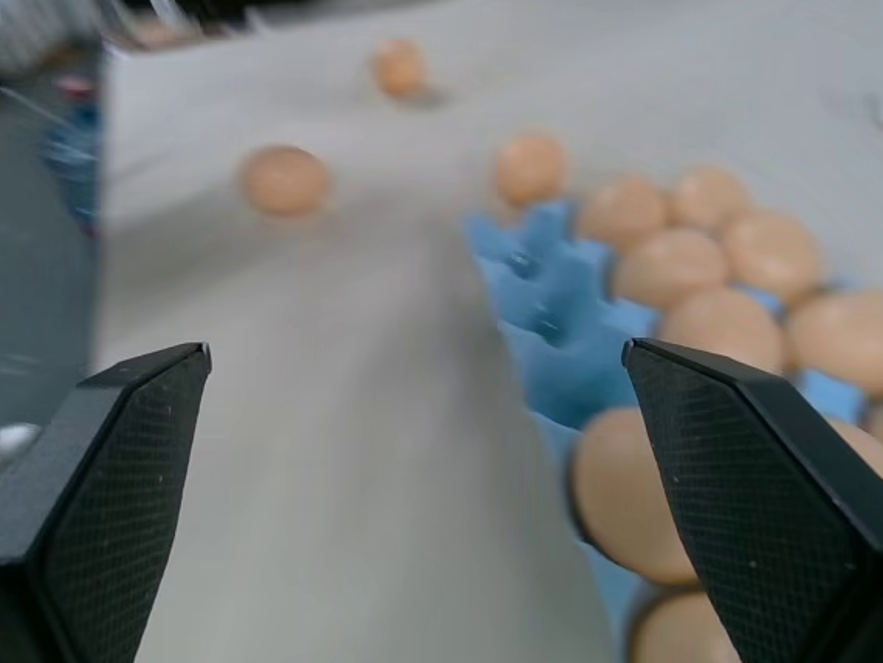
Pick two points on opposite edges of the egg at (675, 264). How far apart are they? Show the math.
True size: about 4.7 cm
Edges: (612, 292), (719, 246)
Apparent size = sqrt((719 - 612)^2 + (292 - 246)^2) = 116 px
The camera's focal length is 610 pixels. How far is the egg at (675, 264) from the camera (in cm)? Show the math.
Depth = focal length * true size / apparent size = 610 * 4.7 / 116 = 24.7 cm
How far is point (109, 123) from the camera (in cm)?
51.2
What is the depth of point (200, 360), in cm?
10.0
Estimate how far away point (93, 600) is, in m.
0.062
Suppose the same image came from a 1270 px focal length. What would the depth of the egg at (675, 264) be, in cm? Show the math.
Depth = focal length * true size / apparent size = 1270 * 4.7 / 116 = 51.5 cm
